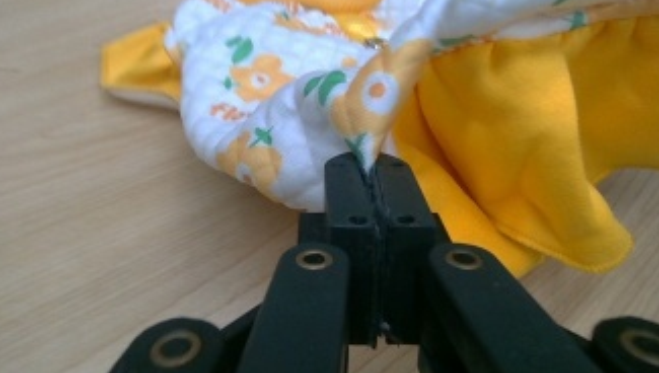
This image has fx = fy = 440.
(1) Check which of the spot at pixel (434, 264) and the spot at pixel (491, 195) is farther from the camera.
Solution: The spot at pixel (491, 195)
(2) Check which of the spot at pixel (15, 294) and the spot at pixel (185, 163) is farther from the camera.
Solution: The spot at pixel (185, 163)
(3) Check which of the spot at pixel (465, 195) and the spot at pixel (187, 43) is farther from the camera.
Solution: The spot at pixel (187, 43)
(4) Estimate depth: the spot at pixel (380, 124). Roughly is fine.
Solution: About 0.10 m
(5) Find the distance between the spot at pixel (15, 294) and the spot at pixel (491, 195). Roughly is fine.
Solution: About 0.16 m
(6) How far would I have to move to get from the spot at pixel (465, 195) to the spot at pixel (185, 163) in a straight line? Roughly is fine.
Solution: About 0.12 m
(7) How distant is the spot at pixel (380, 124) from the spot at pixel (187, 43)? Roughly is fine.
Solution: About 0.13 m
